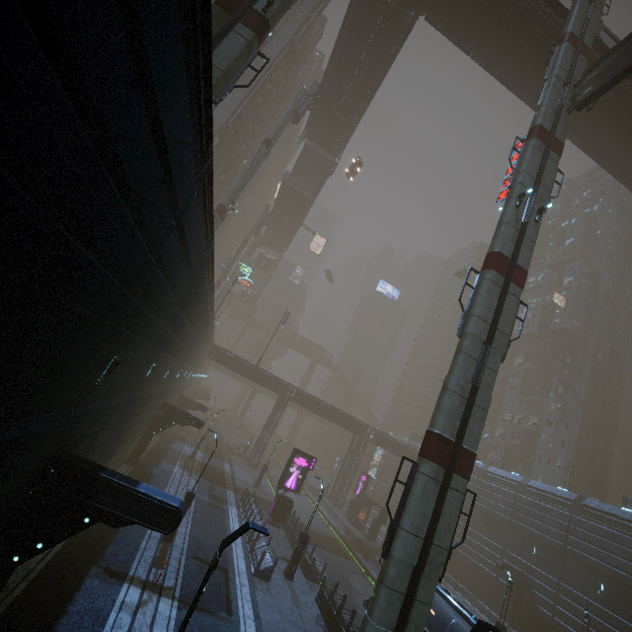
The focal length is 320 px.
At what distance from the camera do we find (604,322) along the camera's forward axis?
183ft

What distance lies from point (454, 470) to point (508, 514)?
34112mm

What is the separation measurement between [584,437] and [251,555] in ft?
190

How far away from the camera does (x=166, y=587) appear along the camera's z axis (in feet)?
43.3

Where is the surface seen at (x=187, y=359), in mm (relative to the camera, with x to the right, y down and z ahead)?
(-10004, 3411, 24531)

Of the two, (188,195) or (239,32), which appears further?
(239,32)

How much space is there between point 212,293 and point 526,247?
19118 millimetres

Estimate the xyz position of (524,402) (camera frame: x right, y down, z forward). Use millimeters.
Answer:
(39305, 16261, 59469)

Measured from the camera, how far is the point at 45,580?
35.1 ft

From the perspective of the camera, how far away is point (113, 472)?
8492mm

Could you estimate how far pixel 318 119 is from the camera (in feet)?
130

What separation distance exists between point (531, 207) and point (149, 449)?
34.4 m

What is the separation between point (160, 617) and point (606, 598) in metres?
35.7

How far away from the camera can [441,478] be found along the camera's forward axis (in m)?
12.0

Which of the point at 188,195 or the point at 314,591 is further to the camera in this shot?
the point at 314,591

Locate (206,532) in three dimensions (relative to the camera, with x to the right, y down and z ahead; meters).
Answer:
(-6.67, 13.26, 19.33)

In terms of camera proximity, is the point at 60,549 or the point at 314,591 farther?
the point at 314,591

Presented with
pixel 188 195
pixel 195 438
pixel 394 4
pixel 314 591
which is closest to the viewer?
pixel 188 195

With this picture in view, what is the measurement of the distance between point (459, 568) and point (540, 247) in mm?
70183

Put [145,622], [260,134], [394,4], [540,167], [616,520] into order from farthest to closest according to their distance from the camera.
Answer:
1. [260,134]
2. [616,520]
3. [394,4]
4. [540,167]
5. [145,622]

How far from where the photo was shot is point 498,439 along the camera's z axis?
59.2m

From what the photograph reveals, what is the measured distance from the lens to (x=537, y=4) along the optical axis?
907 inches

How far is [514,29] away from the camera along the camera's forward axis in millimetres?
24453
